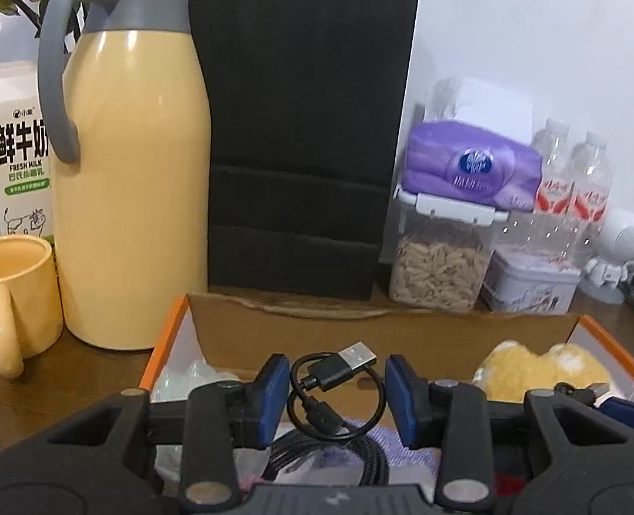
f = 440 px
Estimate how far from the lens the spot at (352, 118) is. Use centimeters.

40.4 cm

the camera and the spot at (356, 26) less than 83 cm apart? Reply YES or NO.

YES

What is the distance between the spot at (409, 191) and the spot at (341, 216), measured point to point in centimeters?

7.2 cm

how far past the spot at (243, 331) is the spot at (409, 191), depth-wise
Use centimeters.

11.2 cm

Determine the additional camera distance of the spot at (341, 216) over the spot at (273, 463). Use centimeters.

24.5 cm

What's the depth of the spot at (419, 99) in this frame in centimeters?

49.6 cm

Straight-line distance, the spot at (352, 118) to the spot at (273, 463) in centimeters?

31.7 cm

